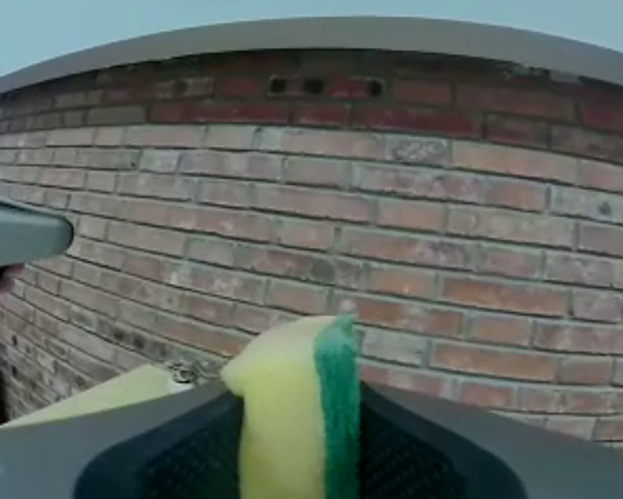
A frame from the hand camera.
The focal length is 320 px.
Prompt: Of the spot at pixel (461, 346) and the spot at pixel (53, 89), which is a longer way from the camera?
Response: The spot at pixel (53, 89) is deeper.

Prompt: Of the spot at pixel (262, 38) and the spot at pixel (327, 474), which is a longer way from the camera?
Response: The spot at pixel (262, 38) is deeper.

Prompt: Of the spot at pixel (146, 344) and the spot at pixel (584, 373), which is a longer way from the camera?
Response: The spot at pixel (146, 344) is deeper.

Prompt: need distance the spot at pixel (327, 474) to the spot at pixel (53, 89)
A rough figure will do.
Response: The distance is about 1188 mm.

